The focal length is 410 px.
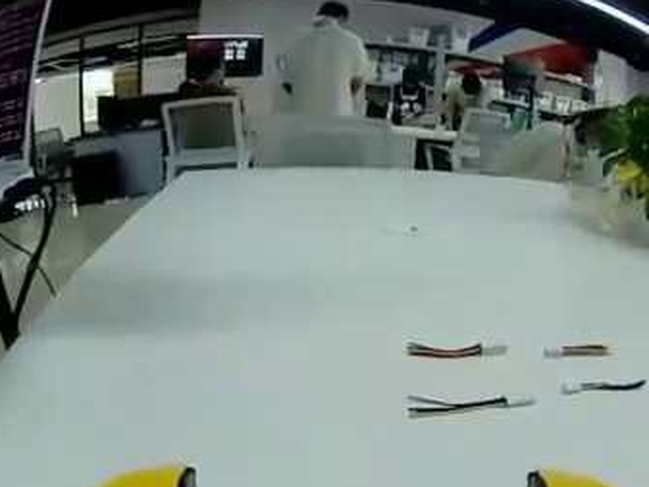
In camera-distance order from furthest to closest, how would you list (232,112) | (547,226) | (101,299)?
(232,112), (547,226), (101,299)

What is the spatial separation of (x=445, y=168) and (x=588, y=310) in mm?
2851

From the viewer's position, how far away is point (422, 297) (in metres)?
0.434

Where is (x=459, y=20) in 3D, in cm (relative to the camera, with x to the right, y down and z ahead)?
(194.1, -348.8, 533.2)

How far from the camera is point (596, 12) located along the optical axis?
13.403 feet

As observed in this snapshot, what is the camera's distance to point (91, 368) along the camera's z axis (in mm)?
302

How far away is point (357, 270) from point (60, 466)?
0.391 m

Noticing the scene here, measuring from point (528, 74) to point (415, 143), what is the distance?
1.793 metres

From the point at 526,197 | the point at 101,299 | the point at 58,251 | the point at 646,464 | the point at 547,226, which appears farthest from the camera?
the point at 58,251

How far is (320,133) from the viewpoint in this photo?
4.334 ft

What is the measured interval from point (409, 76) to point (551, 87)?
85.94 inches

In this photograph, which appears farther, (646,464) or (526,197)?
(526,197)

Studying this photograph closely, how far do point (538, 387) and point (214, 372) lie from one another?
0.868 ft

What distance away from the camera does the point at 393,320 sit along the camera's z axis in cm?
38.8

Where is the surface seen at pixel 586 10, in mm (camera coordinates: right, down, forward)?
(3498, -3428, 4146)

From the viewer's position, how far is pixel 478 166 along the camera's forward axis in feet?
10.202

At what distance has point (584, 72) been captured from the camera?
5031 millimetres

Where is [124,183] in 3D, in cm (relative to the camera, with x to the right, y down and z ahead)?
(-214.6, -67.4, 396.3)

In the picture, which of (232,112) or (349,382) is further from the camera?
(232,112)

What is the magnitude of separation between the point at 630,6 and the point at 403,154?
383.7 centimetres

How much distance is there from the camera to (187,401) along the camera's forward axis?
0.273 metres

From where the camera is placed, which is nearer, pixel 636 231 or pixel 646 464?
pixel 646 464

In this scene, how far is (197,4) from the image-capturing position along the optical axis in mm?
4895
